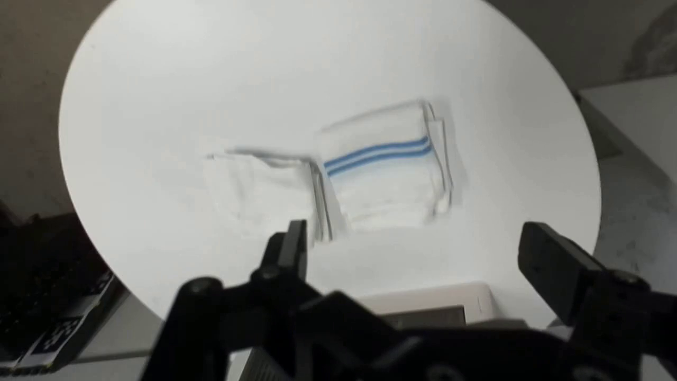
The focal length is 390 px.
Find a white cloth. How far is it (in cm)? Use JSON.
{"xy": [382, 157], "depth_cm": 52.8}
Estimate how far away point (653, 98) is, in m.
1.001
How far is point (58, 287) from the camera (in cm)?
222.5
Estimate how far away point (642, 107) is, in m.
0.984
